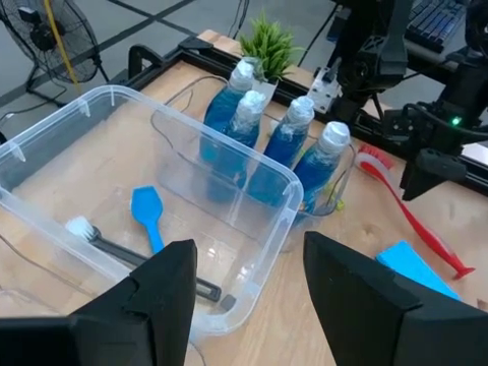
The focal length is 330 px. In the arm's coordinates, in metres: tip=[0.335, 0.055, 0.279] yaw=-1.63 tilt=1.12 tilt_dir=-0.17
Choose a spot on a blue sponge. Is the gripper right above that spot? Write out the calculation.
Blue sponge: at (400, 257)
Spot straight below the gripper: below the image
Gap right in the image ≈ 0.314 m
Gap up in the image ≈ 0.185 m
Image right, in the arm's axes = (cos(yaw), sin(yaw)) = (cos(-1.63), sin(-1.63)) = (-0.059, -0.998)
Image up, in the arm's axes = (-sin(yaw), cos(yaw)) = (0.998, -0.059)
Move = gap right * image right + gap up * image up = 0.314 * (-0.059, -0.998) + 0.185 * (0.998, -0.059) = (0.166, -0.324) m
Target = tip + move = (0.335, 0.055) + (0.166, -0.324) = (0.501, -0.269) m
Distance to move = sqrt(0.166^2 + (-0.324)^2) = 0.364 m
Lined up (within 0.02 m)? 0.364 >= 0.02, so no
